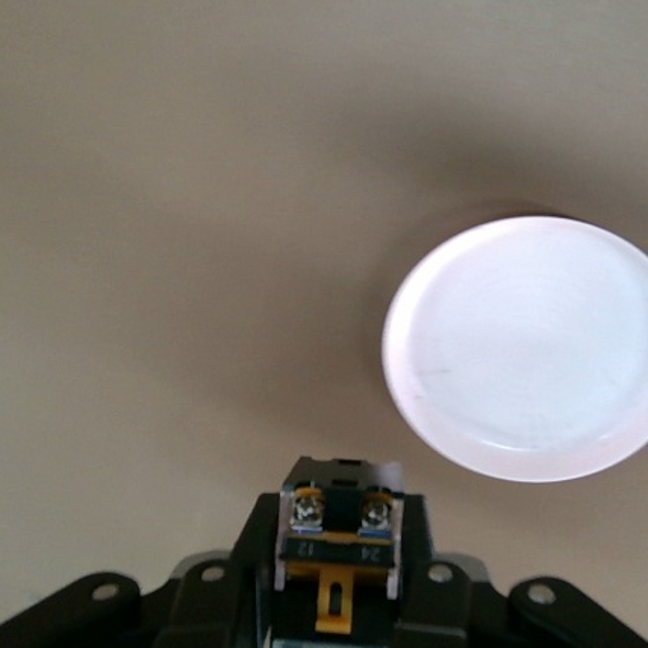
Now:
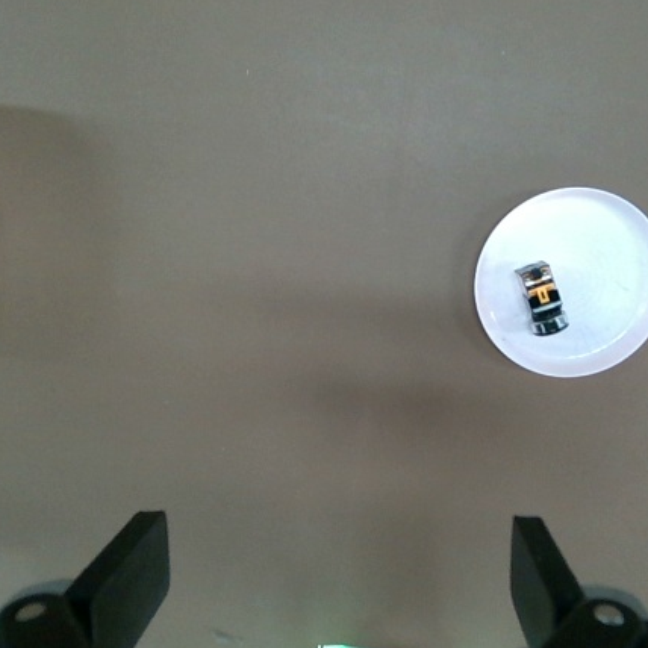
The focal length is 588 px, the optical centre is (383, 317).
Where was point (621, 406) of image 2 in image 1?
[559, 520]
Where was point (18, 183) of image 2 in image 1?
out of view
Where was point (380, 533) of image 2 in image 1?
hidden
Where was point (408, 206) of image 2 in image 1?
[320, 176]
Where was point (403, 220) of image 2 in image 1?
[310, 195]
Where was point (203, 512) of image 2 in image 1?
[19, 480]
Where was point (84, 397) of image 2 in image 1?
out of view
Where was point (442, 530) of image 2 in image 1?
hidden
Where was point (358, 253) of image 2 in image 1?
[237, 226]
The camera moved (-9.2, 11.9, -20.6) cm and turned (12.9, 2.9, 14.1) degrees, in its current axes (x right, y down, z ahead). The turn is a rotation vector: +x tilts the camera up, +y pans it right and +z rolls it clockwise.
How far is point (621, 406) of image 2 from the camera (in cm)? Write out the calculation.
Match in image 1: (559, 520)
Lens distortion: small
With the camera's turn undone = (559, 520) rotated by (-12.9, -2.9, -14.1) degrees = (608, 625)
Disparity in y = 625 - 406 = 219 px
Pixels from centre = 625 - 317 = 308 px
Depth = (focal length * move down - pixels from centre * move ahead) / disparity = (588 * 11.9 - 308 * (-20.6)) / 219 = (6997.2 - (-6344.8)) / 219 = 13342 / 219 = 60.9 cm
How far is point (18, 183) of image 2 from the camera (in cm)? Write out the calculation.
Match in image 1: out of view, so can't triangulate
Estimated depth ~ 59.8 cm
